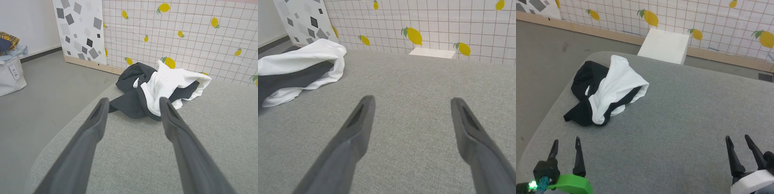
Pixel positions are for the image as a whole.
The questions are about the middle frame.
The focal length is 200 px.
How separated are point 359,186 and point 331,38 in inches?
49.24

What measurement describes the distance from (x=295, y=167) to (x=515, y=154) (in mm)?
255

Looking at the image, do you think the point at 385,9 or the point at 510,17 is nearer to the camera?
the point at 510,17

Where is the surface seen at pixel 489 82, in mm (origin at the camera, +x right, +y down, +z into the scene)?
(171, -24, 311)

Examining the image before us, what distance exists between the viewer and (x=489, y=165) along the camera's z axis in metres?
0.07

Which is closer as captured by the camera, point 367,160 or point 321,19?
point 367,160

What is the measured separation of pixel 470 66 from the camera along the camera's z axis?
0.37 metres

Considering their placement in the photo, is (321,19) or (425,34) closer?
(425,34)

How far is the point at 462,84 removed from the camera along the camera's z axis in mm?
316

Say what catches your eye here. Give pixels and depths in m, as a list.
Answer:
- garment (282,77): 0.360 m

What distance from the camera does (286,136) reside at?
303mm

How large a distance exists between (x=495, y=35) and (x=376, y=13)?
60.1 centimetres

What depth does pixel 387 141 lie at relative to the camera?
25.1 cm

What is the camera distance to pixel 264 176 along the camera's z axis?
0.26 metres

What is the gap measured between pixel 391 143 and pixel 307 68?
0.738 feet

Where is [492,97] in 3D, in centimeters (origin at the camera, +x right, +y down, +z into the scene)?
(15.7, 0.0, 27.7)

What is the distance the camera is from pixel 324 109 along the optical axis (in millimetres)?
333

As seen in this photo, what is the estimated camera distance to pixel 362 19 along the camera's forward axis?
1.10m
